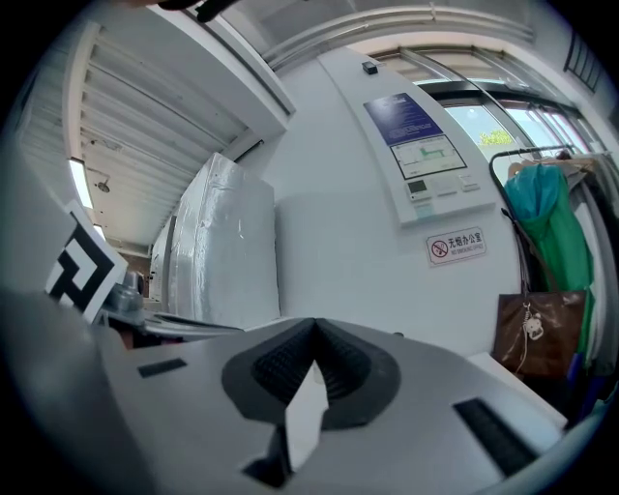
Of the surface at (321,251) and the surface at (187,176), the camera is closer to the surface at (321,251).
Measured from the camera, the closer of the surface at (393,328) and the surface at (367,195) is the surface at (393,328).
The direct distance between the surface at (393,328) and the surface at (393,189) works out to 0.547 m.
